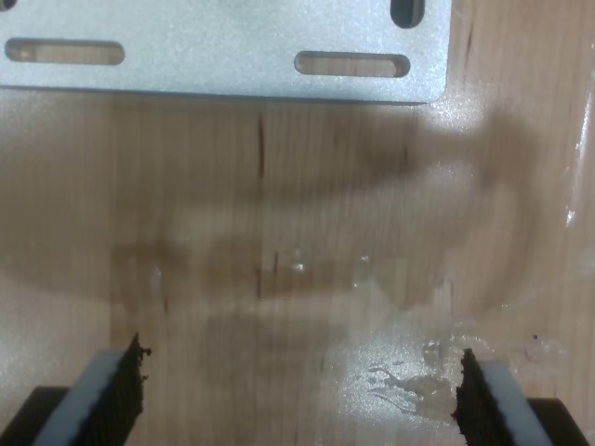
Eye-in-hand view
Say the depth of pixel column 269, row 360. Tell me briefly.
17.1 cm or so.
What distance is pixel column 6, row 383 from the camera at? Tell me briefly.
It's roughly 16.6 cm from the lens.
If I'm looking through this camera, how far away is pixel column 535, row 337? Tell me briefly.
It's roughly 17.5 cm from the lens.
